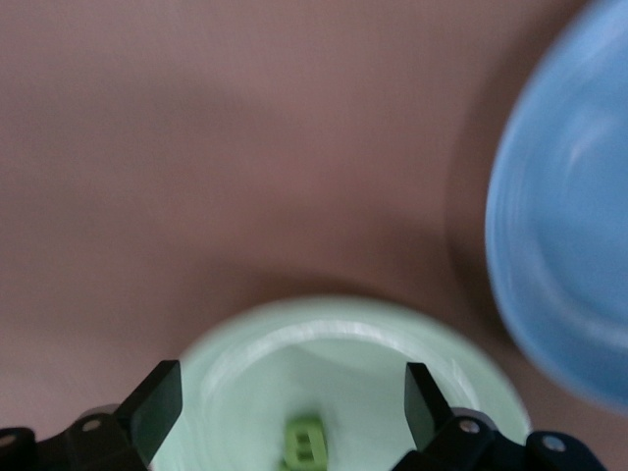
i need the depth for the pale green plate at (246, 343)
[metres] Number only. 0.191
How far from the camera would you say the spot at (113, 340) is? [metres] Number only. 0.217
